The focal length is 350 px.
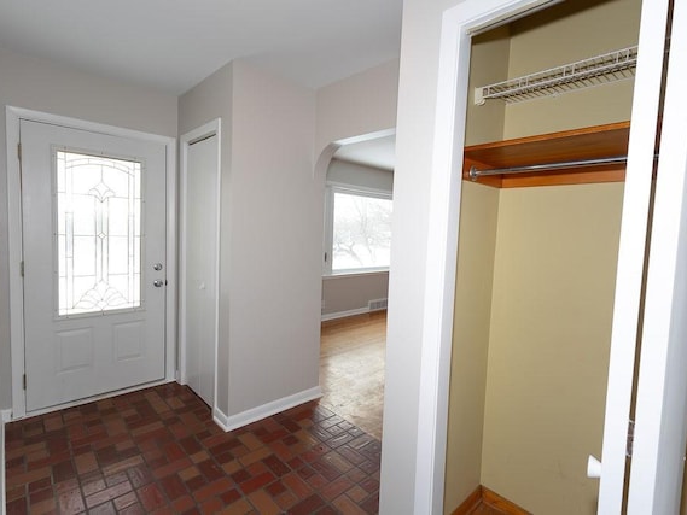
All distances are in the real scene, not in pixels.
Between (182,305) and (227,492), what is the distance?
1695 mm

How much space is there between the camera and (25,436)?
2372mm

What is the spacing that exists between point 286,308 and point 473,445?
5.30 ft

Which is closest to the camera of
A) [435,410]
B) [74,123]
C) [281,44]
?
[435,410]

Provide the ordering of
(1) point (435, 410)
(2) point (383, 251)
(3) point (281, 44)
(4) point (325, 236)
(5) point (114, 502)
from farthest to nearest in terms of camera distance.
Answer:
(2) point (383, 251) > (4) point (325, 236) > (3) point (281, 44) > (5) point (114, 502) > (1) point (435, 410)

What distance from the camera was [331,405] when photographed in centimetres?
296

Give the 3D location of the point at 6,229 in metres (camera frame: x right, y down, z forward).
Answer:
(-2.32, -0.19, 2.42)

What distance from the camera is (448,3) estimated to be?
1268mm

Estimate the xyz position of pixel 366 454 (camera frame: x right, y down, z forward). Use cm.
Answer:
(15, 129, 232)

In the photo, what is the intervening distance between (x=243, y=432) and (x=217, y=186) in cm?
178

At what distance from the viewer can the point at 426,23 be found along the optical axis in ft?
4.42

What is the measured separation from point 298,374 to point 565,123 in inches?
98.4

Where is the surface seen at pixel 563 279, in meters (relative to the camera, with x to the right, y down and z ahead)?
(1.00, 0.10, 1.63)

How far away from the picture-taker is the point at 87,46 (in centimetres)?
227

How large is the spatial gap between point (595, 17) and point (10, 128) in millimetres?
3472

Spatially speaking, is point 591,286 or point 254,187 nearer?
point 591,286

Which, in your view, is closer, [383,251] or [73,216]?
[73,216]

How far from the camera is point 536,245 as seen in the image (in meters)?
1.70

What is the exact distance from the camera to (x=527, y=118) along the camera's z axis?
169 cm

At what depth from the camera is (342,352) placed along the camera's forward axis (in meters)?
4.27

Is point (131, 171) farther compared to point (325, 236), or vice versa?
point (325, 236)

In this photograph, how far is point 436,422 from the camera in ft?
4.44

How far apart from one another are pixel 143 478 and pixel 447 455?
1721 mm
